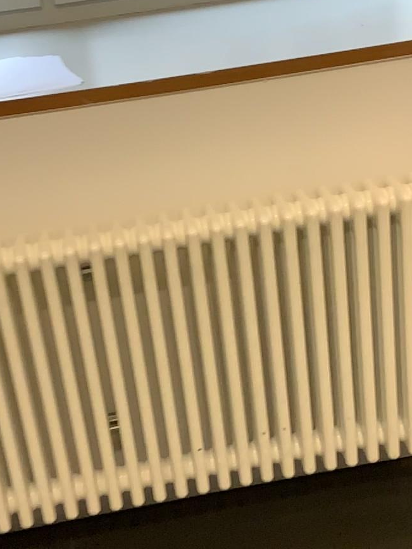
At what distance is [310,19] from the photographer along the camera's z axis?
2.28 meters

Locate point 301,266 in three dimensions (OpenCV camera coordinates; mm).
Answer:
(186, -16, 1962)

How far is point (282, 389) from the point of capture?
2.09m

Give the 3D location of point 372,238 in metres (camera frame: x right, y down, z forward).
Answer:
(0.32, -0.07, 1.94)

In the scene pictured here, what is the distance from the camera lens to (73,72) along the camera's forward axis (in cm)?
203

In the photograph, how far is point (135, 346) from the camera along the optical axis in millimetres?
1994

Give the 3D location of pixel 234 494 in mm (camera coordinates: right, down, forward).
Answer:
(66, 500, 2296)

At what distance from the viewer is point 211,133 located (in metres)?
1.97

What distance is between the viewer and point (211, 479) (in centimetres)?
217

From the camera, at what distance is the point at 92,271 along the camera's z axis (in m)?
1.90

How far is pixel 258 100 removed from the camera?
76.9 inches

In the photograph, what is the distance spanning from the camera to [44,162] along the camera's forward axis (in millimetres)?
1950
